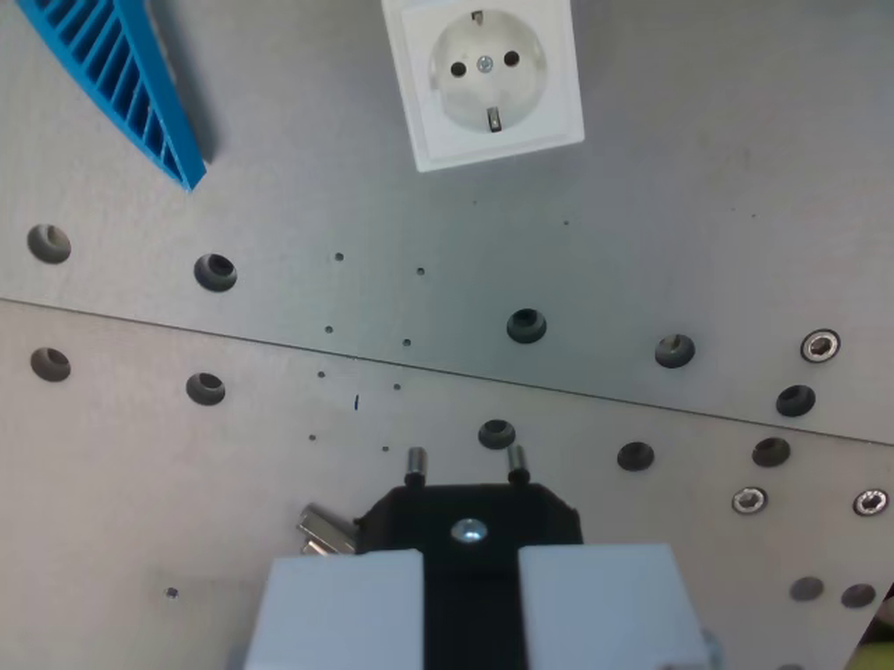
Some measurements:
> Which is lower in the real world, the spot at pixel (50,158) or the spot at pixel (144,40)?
the spot at pixel (50,158)
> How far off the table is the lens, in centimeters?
34.5 centimeters
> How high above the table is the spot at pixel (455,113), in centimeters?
4.2 centimeters
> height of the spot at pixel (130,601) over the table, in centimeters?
0.0 centimeters
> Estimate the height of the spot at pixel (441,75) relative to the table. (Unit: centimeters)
3.9 centimeters
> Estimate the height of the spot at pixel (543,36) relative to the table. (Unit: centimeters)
5.0 centimeters
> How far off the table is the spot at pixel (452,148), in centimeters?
5.0 centimeters
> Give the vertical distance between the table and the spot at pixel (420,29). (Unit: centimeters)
5.1 centimeters
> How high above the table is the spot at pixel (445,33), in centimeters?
4.8 centimeters
